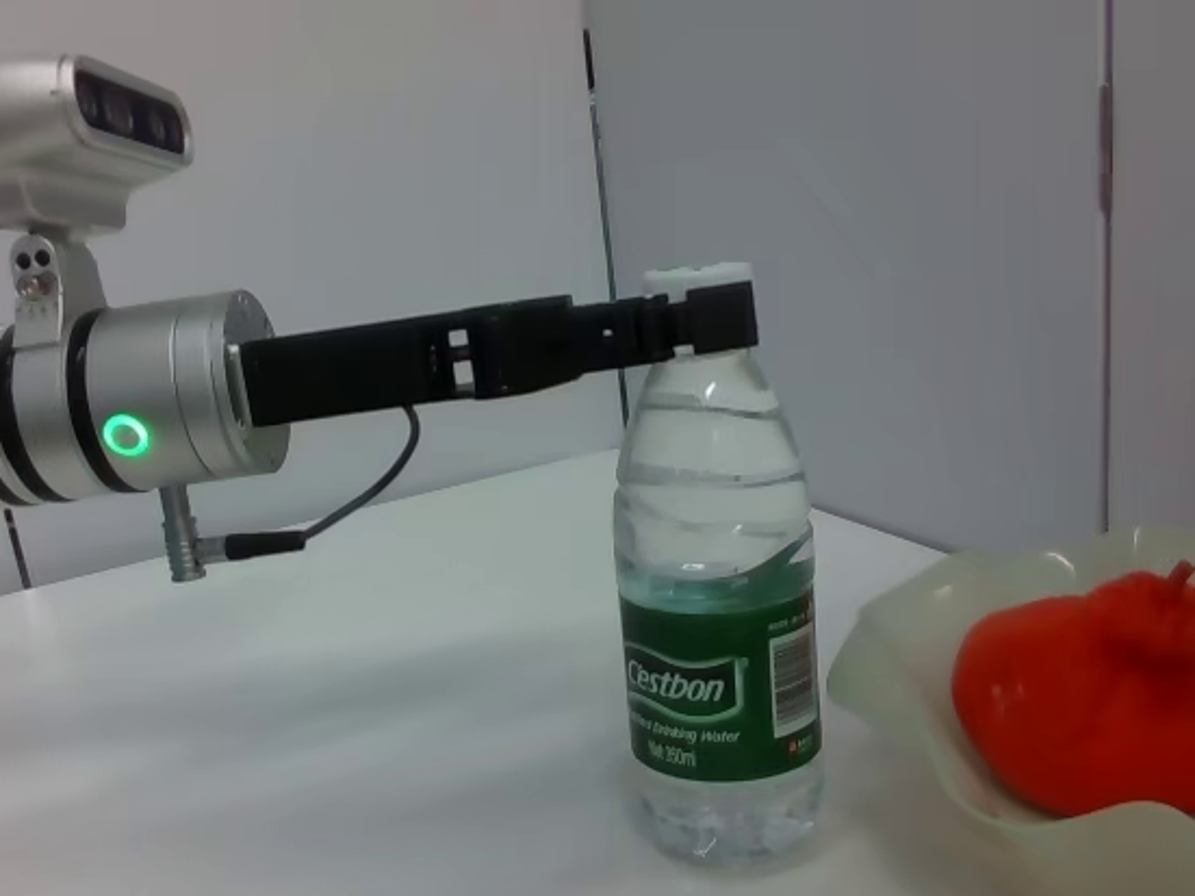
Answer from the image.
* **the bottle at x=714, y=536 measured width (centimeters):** 5.7
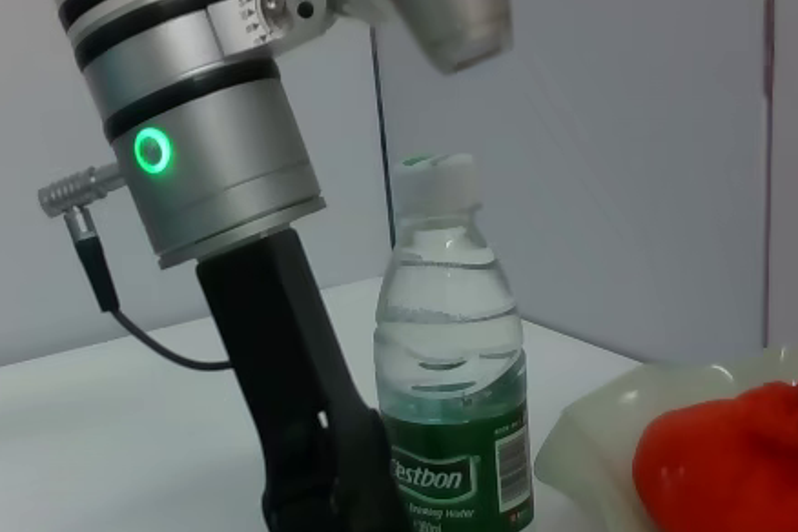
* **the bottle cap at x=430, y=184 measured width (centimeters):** 2.1
